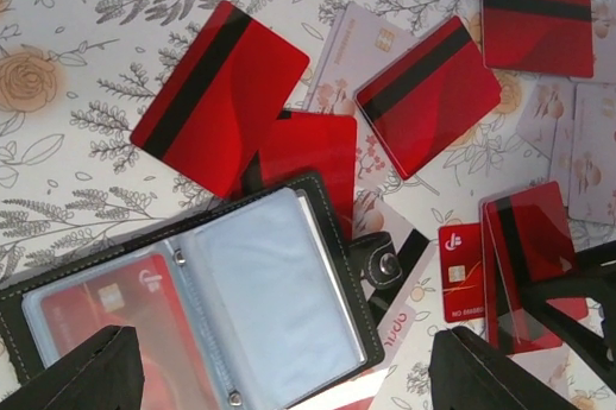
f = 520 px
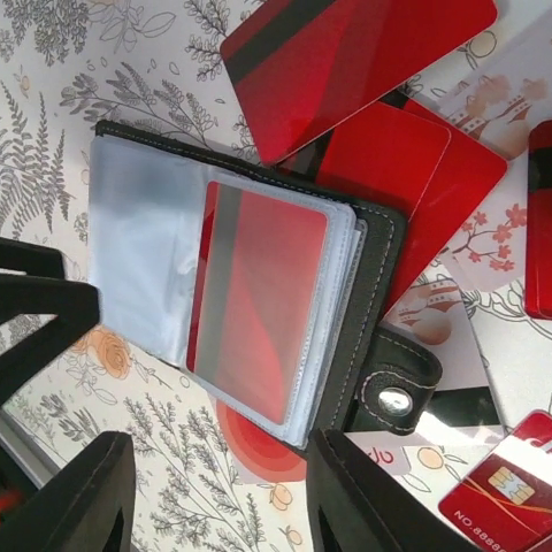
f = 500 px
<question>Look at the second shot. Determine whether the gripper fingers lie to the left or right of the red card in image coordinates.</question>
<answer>left</answer>
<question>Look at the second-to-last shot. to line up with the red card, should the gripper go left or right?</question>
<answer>left</answer>
